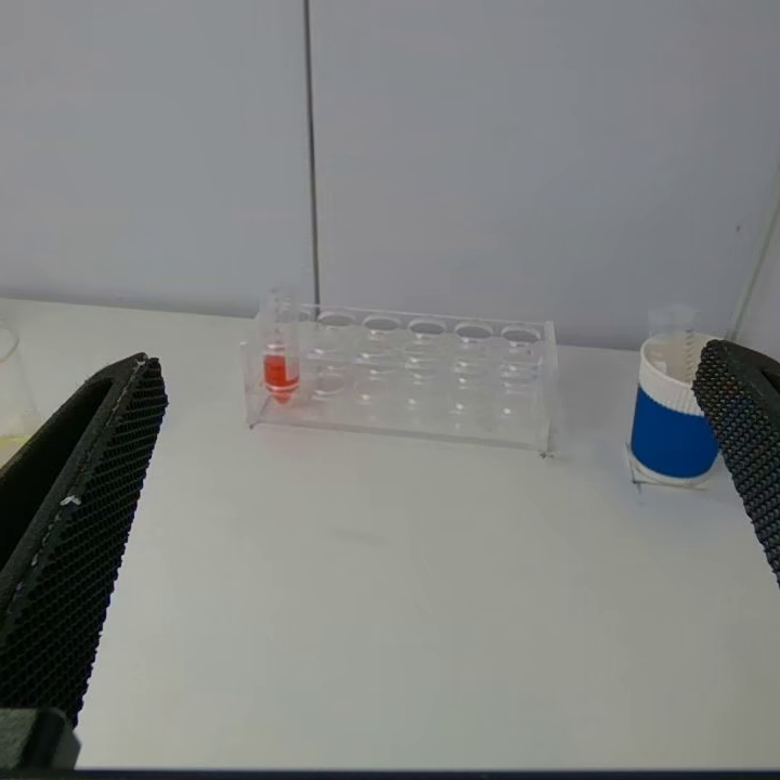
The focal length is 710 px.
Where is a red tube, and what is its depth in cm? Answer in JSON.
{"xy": [281, 367], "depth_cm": 54.4}
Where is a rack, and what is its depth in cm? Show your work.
Location: (401, 375)
Endpoints: (242, 357), (555, 389)
Span in pixels = √((555 - 242)² + (389 - 357)²) = 315 px
Real span ≈ 25.4 cm
Distance from the camera = focal length × real span / span in pixels = 710 × 25.4 / 315 = 57.3 cm
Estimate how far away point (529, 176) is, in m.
0.611
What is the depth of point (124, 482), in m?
0.107
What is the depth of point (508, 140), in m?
0.597
